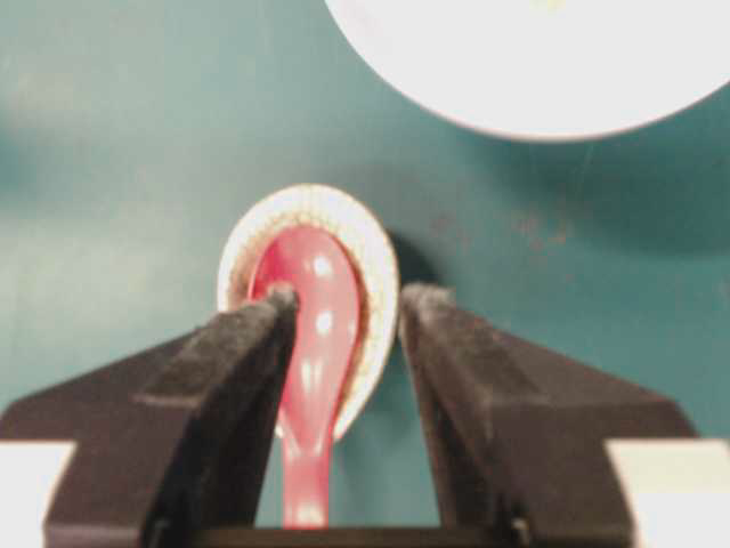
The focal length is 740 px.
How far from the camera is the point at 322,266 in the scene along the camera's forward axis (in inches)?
10.17

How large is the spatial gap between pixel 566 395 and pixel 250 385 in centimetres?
5.5

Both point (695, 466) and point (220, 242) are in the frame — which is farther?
point (220, 242)

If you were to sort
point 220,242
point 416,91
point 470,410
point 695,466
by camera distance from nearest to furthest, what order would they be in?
point 695,466 < point 470,410 < point 416,91 < point 220,242

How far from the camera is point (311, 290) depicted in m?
0.259

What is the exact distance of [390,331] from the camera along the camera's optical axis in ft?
0.805

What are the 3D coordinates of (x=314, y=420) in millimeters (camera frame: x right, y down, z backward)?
(-15, 45, -245)

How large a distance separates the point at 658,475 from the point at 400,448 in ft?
0.615

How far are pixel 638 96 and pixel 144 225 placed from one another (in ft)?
0.617

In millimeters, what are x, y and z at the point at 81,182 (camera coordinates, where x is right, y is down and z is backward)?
(-115, -43, -304)

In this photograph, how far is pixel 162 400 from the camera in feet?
0.305

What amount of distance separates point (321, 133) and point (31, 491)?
23.2cm

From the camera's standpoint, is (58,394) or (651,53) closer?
(58,394)

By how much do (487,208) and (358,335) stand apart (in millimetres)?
69

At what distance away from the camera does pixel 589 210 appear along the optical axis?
27.1cm

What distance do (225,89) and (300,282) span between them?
9.7 centimetres

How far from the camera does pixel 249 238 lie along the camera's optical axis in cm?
25.8

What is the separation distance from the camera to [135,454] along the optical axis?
79 mm

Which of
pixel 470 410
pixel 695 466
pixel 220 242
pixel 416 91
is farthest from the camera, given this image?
pixel 220 242

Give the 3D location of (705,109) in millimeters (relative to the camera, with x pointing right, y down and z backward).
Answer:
(127, -65, -272)

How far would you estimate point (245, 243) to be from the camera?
258 mm

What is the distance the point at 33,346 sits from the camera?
0.291 meters

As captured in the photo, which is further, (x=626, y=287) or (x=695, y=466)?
(x=626, y=287)
